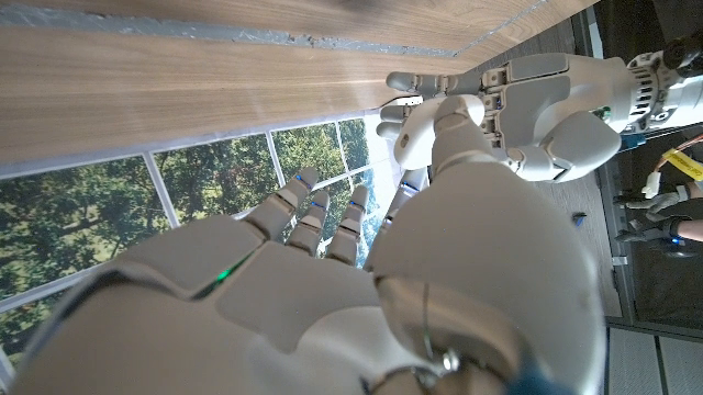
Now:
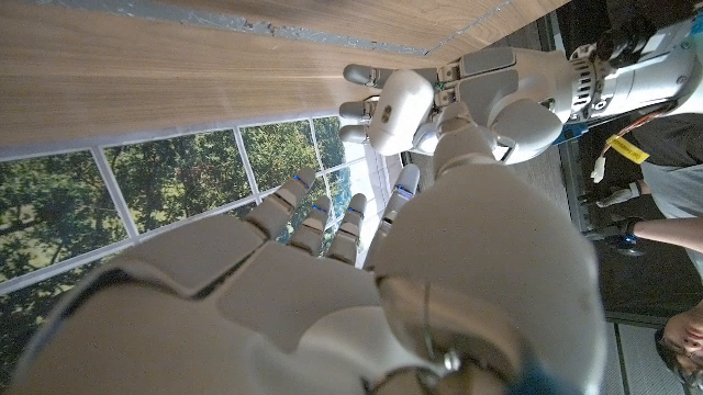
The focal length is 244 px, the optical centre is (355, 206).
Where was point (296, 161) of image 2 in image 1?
[322, 163]
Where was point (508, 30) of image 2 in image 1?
[542, 27]
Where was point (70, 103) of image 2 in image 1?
[132, 115]
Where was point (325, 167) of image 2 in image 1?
[350, 168]
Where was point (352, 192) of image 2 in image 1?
[375, 193]
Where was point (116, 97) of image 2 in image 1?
[169, 108]
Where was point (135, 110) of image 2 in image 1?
[183, 118]
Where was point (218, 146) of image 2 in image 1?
[251, 150]
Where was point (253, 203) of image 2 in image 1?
hidden
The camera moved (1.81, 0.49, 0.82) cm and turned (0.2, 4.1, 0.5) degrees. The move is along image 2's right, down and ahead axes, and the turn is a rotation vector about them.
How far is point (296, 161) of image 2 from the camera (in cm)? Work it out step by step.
Match in image 1: (322, 163)
Lens distortion: small
Without the rotation = (322, 163) rotated by (-0.2, -4.1, -0.5) degrees = (304, 164)
Parallax in x = 304 - 296 = 8 px, too small to triangulate
Estimated depth: about 58.2 cm
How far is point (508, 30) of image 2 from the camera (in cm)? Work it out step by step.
Match in image 1: (542, 27)
Lens distortion: small, but non-square pixels can throw off triangulation
Estimated depth: about 52.5 cm
